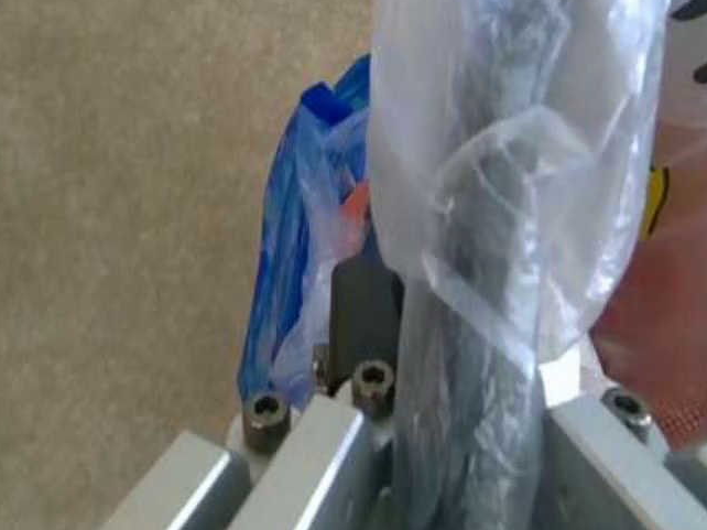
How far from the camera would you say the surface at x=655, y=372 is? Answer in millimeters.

Its depth is about 273 mm.

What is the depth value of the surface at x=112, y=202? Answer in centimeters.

The camera is 47.8 cm from the surface at x=112, y=202.

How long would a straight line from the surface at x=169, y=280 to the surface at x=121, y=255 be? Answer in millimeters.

They're about 43 mm apart.

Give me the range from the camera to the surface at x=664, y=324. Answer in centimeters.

Its depth is about 26.6 cm.

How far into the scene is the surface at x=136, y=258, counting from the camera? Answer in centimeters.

About 47.0 cm from the camera.

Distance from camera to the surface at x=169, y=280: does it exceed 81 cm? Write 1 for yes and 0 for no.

0

